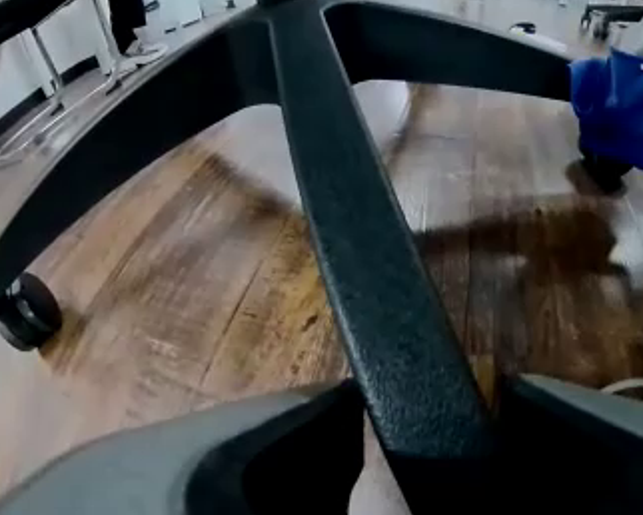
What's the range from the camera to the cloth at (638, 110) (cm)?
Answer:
12.4 centimeters
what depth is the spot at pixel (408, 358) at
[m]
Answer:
0.084 meters
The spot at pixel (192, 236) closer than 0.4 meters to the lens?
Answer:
yes
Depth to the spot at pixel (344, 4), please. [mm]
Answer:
166 millimeters
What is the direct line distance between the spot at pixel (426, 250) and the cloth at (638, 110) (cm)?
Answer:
20.4 centimeters
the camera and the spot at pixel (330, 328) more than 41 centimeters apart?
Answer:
no
